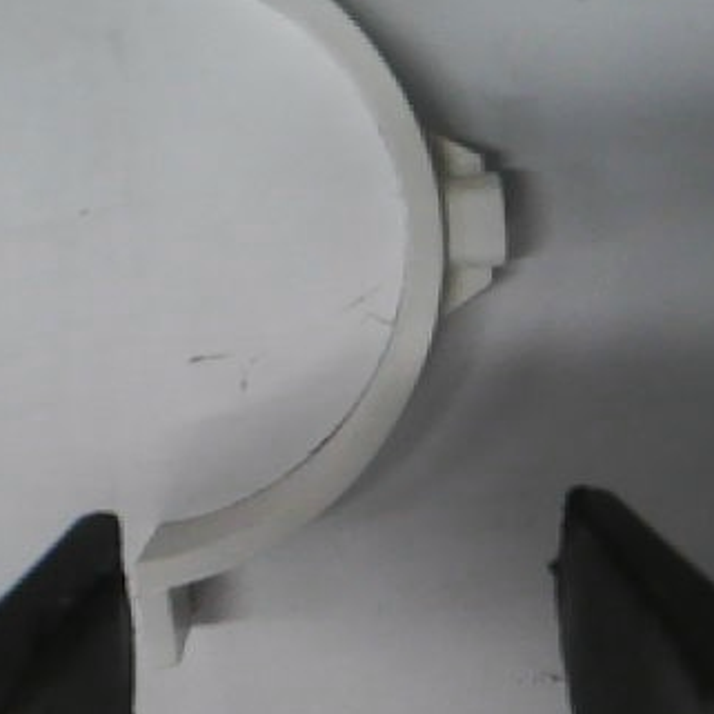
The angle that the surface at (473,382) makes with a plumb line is 90 degrees.
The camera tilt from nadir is 7 degrees.
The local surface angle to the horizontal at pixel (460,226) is 10 degrees.
